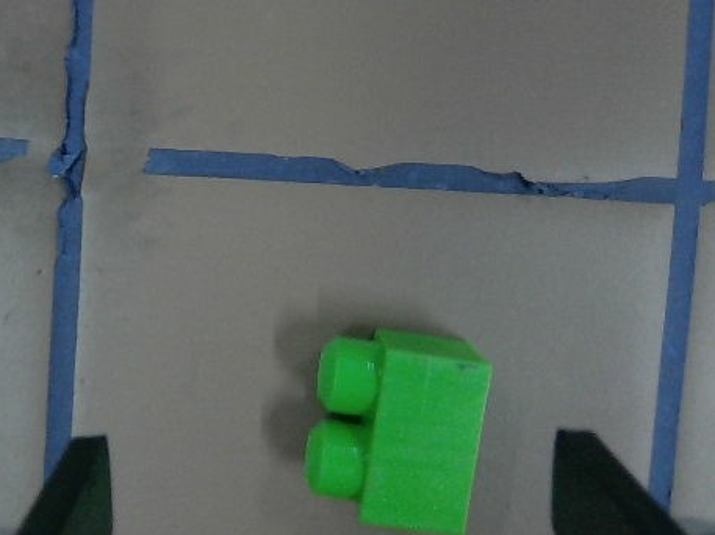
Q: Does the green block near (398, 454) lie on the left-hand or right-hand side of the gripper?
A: right
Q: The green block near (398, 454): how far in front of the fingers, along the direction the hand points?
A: 0.087 metres
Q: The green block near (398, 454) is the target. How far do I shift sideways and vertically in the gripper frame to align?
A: right: 0.031 metres / down: 0.044 metres
